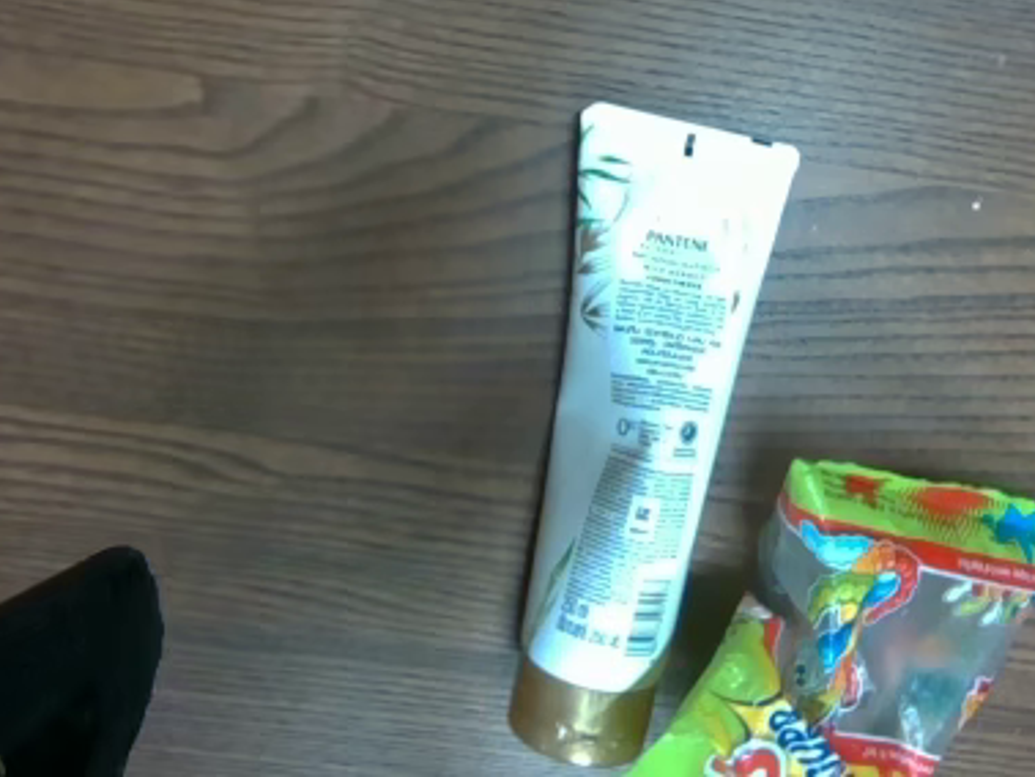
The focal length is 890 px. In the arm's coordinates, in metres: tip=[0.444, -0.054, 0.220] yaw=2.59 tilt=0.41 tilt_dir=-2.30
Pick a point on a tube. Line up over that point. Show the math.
Tube: at (680, 198)
Where the gripper would land: (563, 353)
Offset right in the image ≈ 0.039 m
Offset up in the image ≈ 0.052 m
Image right, in the arm's axes = (cos(yaw), sin(yaw)) = (cos(2.59), sin(2.59)) = (-0.852, 0.524)
Image up, in the arm's axes = (-sin(yaw), cos(yaw)) = (-0.524, -0.852)
Move = offset right × image right + offset up × image up = 0.039 × (-0.852, 0.524) + 0.052 × (-0.524, -0.852) = (-0.060, -0.024) m
Goal = tip + move = (0.444, -0.054) + (-0.060, -0.024) = (0.384, -0.078) m
Distance to move = √((-0.060)² + (-0.024)²) = 0.065 m
Lined up already (within 0.02 m)? 0.065 ≥ 0.02, so no
